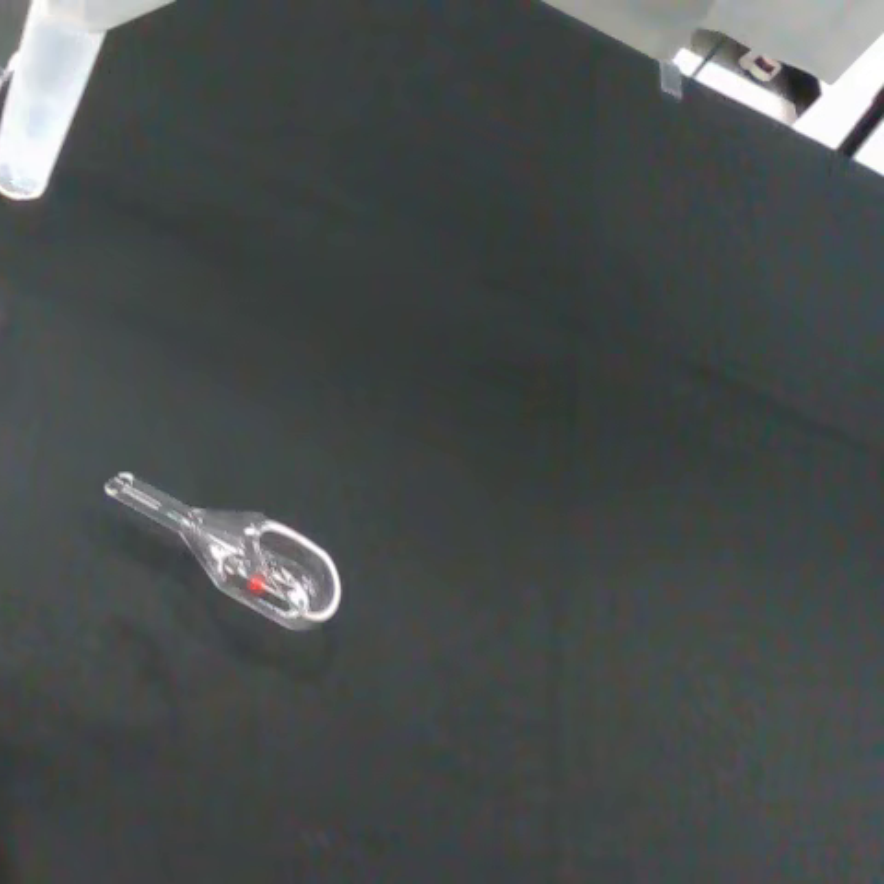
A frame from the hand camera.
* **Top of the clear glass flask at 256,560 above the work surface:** 2.1 cm.
